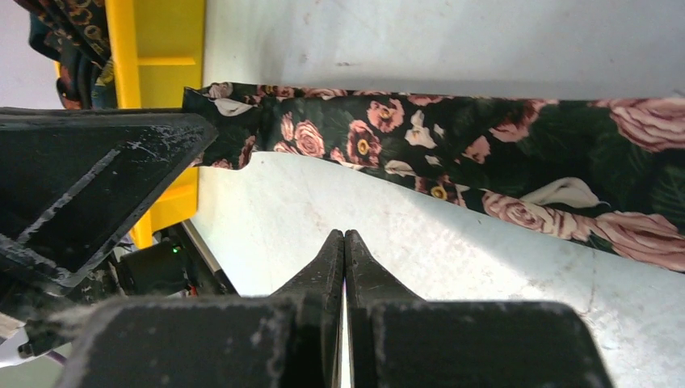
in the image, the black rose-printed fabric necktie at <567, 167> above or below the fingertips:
Above.
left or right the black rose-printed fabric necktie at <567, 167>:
Right.
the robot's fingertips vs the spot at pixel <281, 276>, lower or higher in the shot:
Higher.
